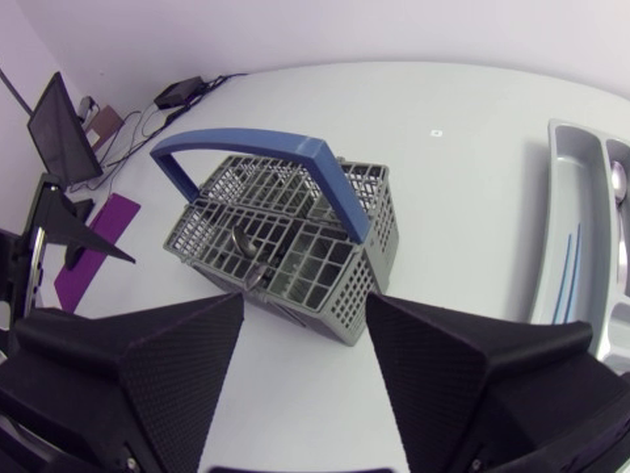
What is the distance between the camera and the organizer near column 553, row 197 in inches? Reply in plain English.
The photo places the organizer near column 553, row 197 at a depth of 9.6 inches.
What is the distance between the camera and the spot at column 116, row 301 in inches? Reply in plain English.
The photo places the spot at column 116, row 301 at a depth of 18.8 inches.
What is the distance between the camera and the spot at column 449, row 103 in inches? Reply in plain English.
The photo places the spot at column 449, row 103 at a depth of 18.0 inches.
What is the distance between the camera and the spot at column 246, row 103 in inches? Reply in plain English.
The photo places the spot at column 246, row 103 at a depth of 28.9 inches.
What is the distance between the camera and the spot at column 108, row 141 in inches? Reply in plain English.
The photo places the spot at column 108, row 141 at a depth of 46.8 inches.
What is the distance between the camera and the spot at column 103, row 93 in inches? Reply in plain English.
The photo places the spot at column 103, row 93 at a depth of 61.0 inches.
